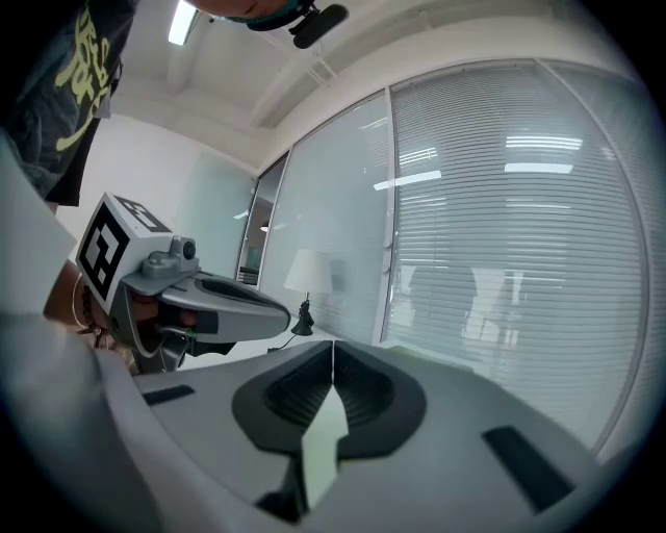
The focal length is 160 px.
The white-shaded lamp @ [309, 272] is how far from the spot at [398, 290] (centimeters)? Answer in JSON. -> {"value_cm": 30.4}
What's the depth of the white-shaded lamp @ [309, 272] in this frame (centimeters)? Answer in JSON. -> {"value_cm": 54.3}
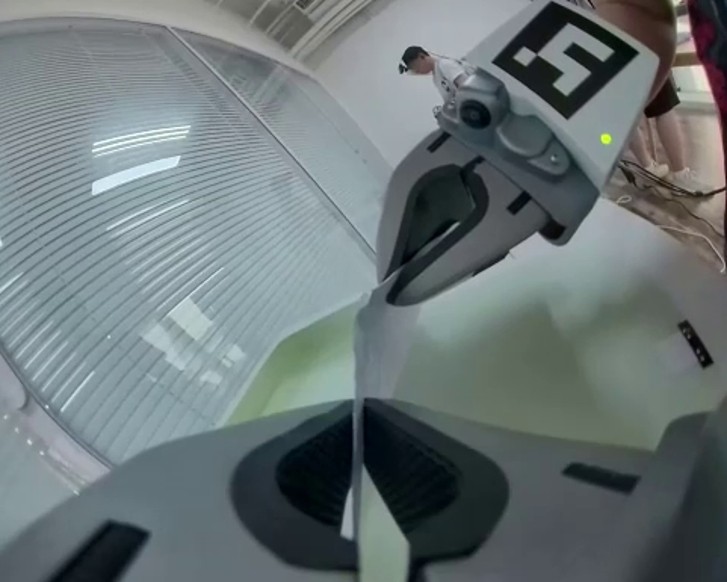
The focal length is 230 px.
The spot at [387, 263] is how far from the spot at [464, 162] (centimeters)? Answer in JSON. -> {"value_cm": 8.0}
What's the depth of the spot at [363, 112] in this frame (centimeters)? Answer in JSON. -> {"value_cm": 221.4}
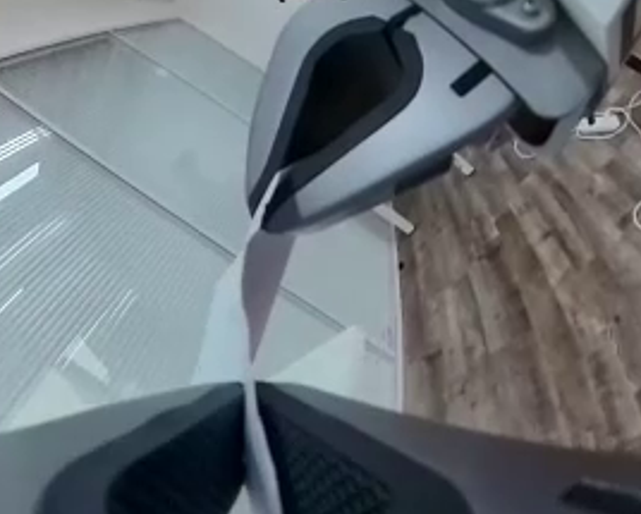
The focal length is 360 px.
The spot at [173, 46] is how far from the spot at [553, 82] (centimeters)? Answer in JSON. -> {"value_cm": 253.0}
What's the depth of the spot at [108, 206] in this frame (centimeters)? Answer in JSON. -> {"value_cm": 99.7}
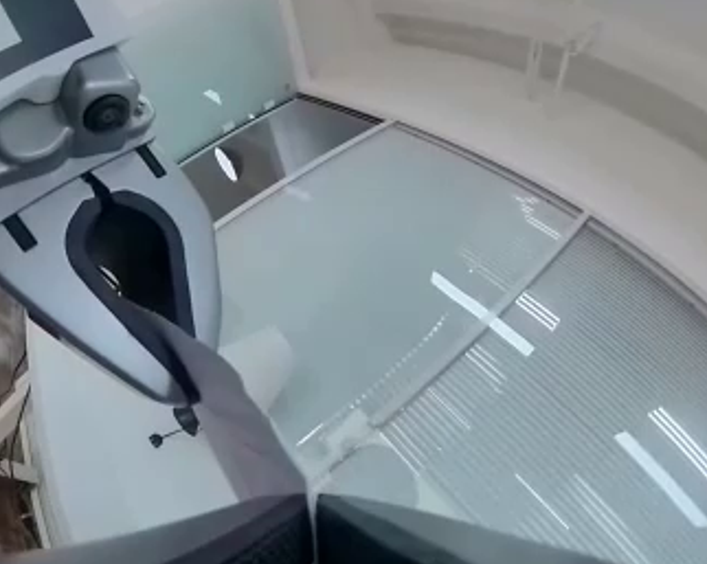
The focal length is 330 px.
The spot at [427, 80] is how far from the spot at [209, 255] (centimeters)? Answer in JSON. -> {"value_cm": 196.7}
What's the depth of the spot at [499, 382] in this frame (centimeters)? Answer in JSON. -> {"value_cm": 76.4}
